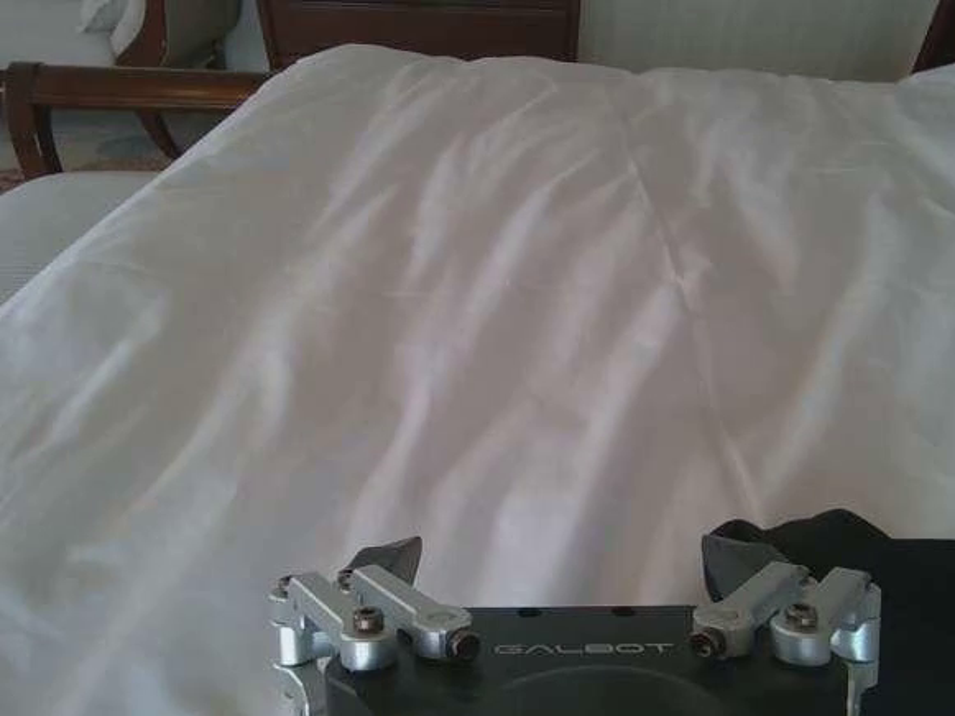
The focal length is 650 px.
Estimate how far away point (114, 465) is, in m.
0.32
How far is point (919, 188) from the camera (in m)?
0.69
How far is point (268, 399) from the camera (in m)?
0.38
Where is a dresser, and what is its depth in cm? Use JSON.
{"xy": [465, 28], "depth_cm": 227.5}
